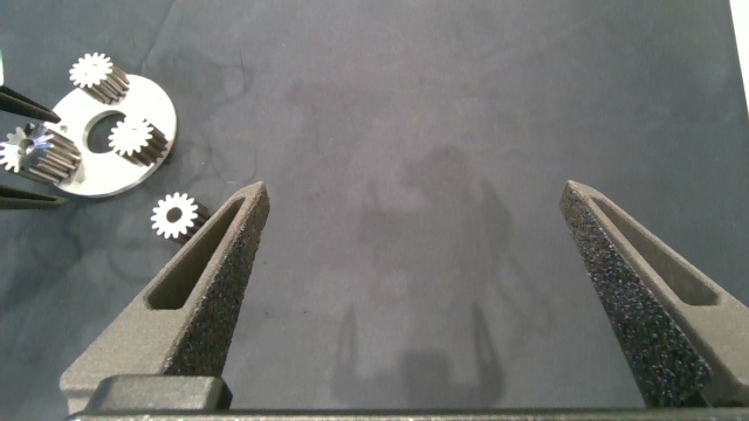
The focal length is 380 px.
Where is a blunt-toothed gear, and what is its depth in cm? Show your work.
Position in the image: (97, 75)
Edge pixels: (87, 92), (115, 64)
Apparent size = sqrt((115 - 87)^2 + (92 - 64)^2) = 40 px
True size: about 3.9 cm
Distance = focal length * true size / apparent size = 380 * 3.9 / 40 = 37.0 cm
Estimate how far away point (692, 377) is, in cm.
7.0
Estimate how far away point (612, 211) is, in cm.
10.7
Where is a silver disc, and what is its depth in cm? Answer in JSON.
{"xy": [108, 174], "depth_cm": 36.7}
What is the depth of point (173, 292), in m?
0.082
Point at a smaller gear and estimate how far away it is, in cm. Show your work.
Position in the image: (180, 216)
Edge pixels: (164, 235), (192, 197)
Apparent size = sqrt((192 - 164)^2 + (235 - 197)^2) = 47 px
True size: about 3.9 cm
Distance = focal length * true size / apparent size = 380 * 3.9 / 47 = 31.5 cm
